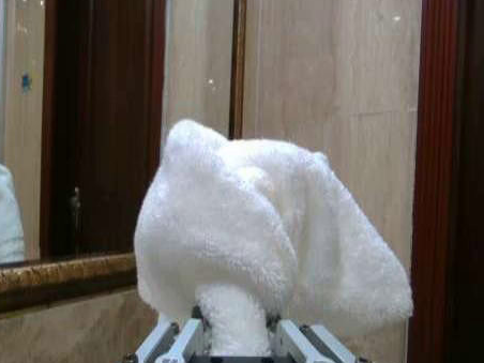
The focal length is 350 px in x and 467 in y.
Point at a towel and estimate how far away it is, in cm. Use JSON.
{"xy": [251, 232], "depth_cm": 20.2}
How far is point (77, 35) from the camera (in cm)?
155.3
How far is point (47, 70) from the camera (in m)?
1.526
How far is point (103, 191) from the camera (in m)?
1.455
